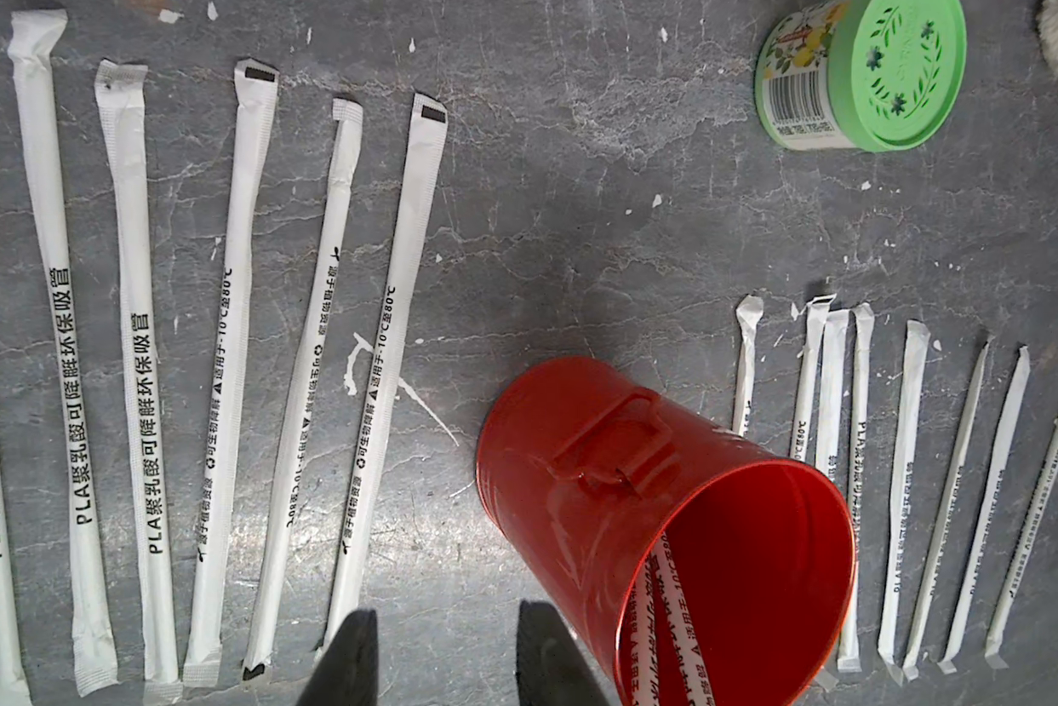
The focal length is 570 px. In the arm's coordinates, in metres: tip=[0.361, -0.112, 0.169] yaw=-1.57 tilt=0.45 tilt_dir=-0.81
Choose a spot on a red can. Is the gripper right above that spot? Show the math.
Red can: at (572, 489)
Where the gripper would land: (325, 392)
Offset right in the picture ≈ 0.072 m
Offset up in the picture ≈ -0.018 m
Picture right, in the arm's axes = (cos(yaw), sin(yaw)) = (cos(-1.57), sin(-1.57)) = (0.001, -1.000)
Picture up, in the arm's axes = (-sin(yaw), cos(yaw)) = (1.000, 0.001)
Move = offset right × picture right + offset up × picture up = 0.072 × (0.001, -1.000) + (-0.018) × (1.000, 0.001) = (-0.018, -0.072) m
Goal = tip + move = (0.361, -0.112) + (-0.018, -0.072) = (0.343, -0.184) m
Distance to move = √((-0.018)² + (-0.072)²) = 0.074 m
Lined up (within 0.02 m)? 0.074 ≥ 0.02, so no
